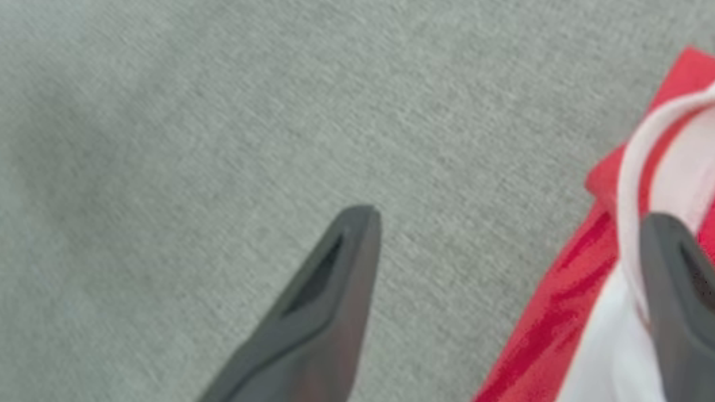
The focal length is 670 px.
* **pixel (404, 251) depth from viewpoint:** 8 inches
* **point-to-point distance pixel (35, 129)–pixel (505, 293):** 9 inches
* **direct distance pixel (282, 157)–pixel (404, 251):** 2 inches
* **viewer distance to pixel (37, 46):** 13 inches
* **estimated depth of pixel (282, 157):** 9 inches
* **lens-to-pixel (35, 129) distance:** 12 inches
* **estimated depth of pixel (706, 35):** 6 inches
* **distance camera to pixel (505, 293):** 7 inches
